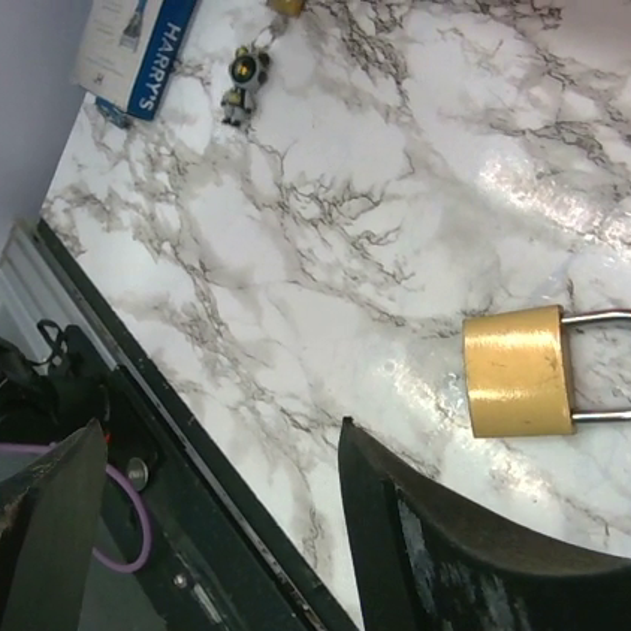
L/R of the padlock at pixel 515,352 w.r.t. gripper: Right
forward end effector travel left to the padlock at pixel 515,352: 0.12 m
